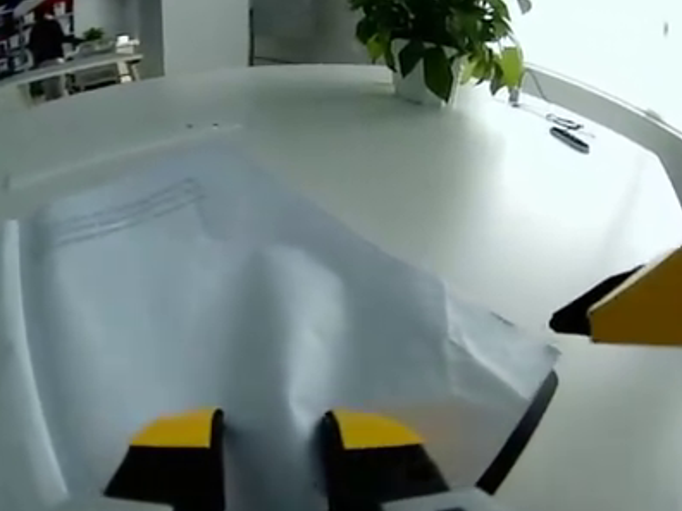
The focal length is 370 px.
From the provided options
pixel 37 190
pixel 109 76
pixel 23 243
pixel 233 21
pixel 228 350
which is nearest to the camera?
pixel 228 350

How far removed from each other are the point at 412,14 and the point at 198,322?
0.654 meters

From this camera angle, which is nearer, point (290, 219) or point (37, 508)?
point (37, 508)

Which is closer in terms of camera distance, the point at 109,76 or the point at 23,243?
the point at 23,243

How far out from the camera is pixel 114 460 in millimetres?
90

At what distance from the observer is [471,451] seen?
11.6 cm

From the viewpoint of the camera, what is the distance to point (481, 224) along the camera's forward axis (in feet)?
0.923

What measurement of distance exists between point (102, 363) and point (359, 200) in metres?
0.218

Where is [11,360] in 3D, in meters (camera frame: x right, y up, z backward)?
(-0.143, -0.050, -0.106)

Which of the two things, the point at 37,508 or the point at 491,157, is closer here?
the point at 37,508

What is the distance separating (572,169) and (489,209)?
31.4 centimetres

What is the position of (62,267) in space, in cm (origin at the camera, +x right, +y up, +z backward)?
(-15.3, -0.8, -15.9)

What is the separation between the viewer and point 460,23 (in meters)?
0.484

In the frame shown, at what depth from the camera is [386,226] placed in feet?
0.847

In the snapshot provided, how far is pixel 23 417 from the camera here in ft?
0.293

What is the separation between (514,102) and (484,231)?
100.8cm

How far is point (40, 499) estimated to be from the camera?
68mm

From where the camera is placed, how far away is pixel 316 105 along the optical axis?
55.8cm

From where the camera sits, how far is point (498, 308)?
19.9cm

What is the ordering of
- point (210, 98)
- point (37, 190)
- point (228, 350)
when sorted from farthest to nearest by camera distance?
point (210, 98) → point (37, 190) → point (228, 350)

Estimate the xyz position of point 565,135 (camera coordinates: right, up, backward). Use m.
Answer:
(0.523, 0.260, -0.677)

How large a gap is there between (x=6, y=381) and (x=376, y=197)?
11.04 inches

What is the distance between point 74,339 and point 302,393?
0.336 feet
